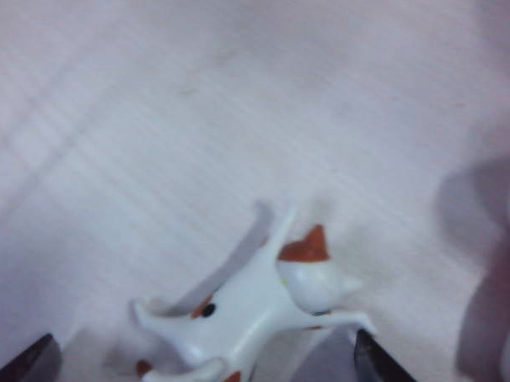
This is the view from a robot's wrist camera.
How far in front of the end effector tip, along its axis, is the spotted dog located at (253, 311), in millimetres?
~5 millimetres
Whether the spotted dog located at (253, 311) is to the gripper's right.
Yes
